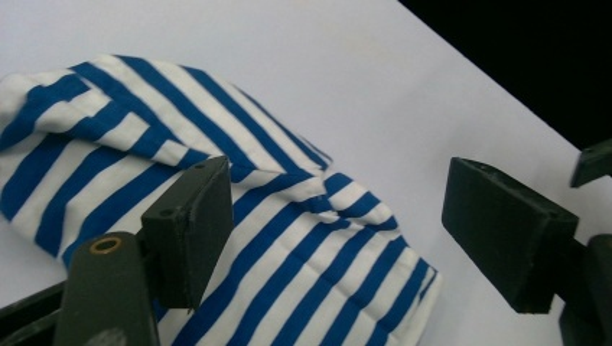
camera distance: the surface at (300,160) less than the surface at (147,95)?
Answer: no
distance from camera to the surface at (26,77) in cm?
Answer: 11.3
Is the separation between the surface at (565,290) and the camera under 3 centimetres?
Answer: no
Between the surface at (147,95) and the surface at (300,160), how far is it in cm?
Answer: 7.8
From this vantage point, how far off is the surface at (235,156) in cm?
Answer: 14.7
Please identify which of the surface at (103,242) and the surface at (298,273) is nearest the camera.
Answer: surface at (103,242)
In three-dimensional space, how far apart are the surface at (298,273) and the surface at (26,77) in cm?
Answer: 13.5
